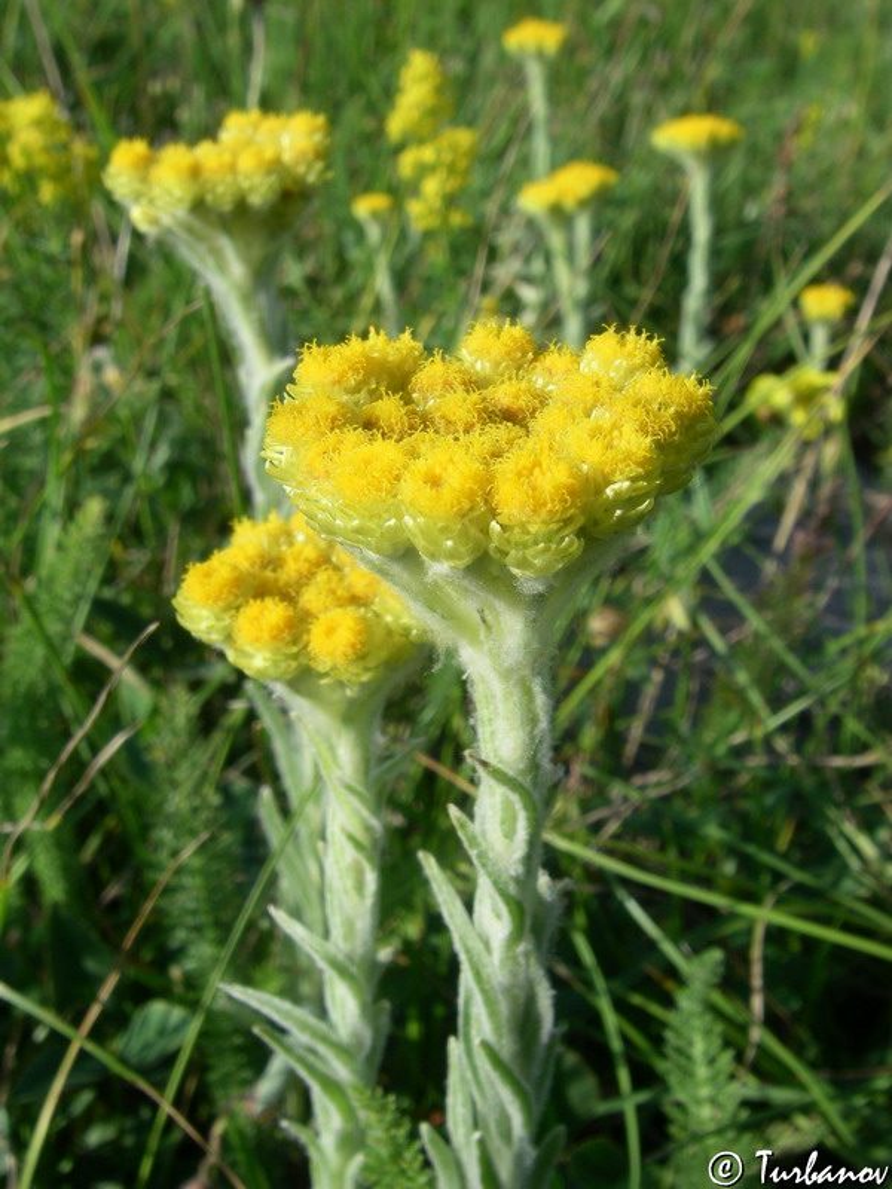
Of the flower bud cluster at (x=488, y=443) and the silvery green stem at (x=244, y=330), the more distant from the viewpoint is the silvery green stem.
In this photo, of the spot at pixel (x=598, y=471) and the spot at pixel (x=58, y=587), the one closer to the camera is the spot at pixel (x=598, y=471).
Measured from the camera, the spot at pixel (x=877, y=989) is 23.6 cm away.
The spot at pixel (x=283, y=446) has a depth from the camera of 16.2 cm.
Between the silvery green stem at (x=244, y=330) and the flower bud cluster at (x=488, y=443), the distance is 8.4 cm.
